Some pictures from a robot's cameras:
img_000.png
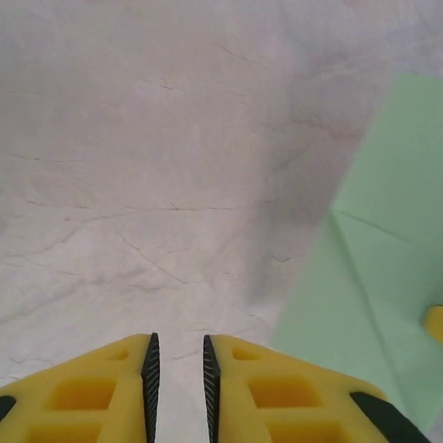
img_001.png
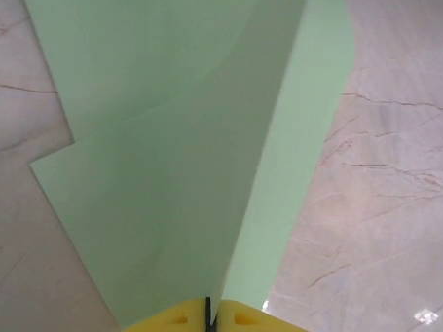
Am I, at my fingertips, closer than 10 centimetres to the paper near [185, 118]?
yes

